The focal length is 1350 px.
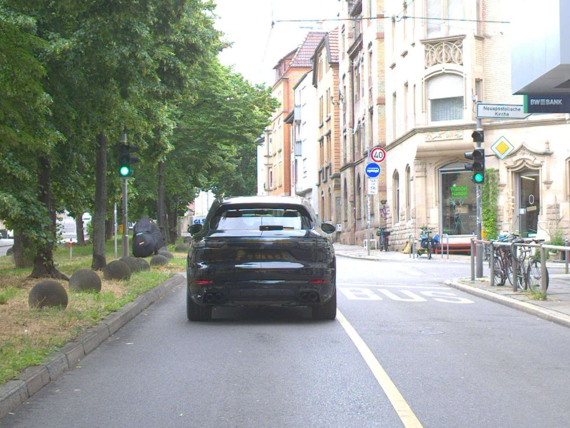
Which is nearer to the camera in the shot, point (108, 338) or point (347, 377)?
point (347, 377)

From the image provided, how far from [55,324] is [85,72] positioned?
22.8 ft

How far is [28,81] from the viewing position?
57.0 feet

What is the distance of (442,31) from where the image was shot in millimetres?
52917

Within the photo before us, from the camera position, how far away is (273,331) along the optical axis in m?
16.4

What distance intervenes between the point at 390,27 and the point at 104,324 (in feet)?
169

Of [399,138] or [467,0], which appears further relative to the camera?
[399,138]

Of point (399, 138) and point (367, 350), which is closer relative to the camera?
point (367, 350)

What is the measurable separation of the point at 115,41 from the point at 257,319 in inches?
234

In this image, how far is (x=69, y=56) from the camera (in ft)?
67.4

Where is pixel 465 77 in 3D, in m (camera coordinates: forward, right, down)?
(52.14, 6.98, -5.23)

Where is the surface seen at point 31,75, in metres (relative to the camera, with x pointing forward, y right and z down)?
(17.26, -3.22, -1.75)

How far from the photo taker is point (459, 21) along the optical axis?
52301 millimetres

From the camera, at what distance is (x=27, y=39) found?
1735cm

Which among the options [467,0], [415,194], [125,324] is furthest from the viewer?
[415,194]

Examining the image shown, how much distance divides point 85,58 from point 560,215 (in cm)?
3240

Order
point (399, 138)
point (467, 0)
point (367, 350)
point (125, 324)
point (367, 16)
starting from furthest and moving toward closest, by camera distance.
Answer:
point (367, 16), point (399, 138), point (467, 0), point (125, 324), point (367, 350)

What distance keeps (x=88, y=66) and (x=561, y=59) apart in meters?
8.33

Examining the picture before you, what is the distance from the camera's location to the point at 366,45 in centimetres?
7419

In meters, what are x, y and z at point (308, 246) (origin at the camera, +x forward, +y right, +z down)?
(16.82, 0.30, 0.39)

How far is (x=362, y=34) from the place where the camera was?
77.3 m

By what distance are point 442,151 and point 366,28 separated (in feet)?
84.2

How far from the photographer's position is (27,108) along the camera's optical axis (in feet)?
56.0
